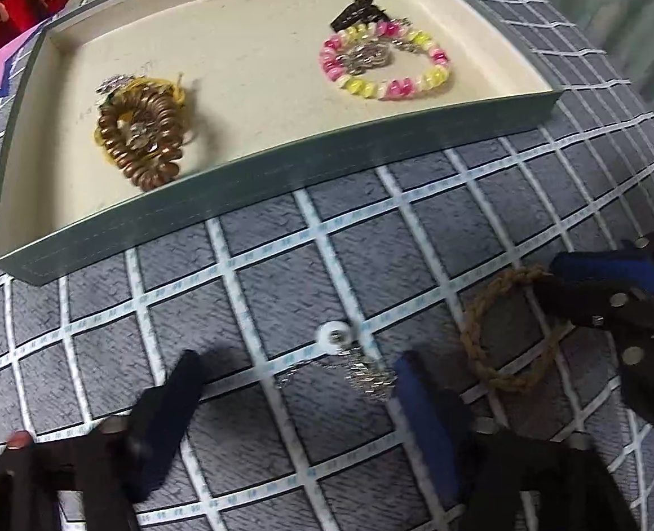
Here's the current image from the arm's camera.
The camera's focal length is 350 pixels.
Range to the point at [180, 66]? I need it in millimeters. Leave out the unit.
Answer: 167
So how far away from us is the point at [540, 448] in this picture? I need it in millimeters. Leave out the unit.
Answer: 71
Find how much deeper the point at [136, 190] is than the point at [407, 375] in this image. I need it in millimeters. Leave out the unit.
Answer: 31
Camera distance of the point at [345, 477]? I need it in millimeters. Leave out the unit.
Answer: 109
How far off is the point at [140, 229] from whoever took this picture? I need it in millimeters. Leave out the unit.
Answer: 123
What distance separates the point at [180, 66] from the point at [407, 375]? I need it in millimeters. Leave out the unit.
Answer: 199
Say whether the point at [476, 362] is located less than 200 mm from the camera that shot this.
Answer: Yes.
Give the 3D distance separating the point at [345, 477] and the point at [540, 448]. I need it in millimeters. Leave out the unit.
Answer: 69
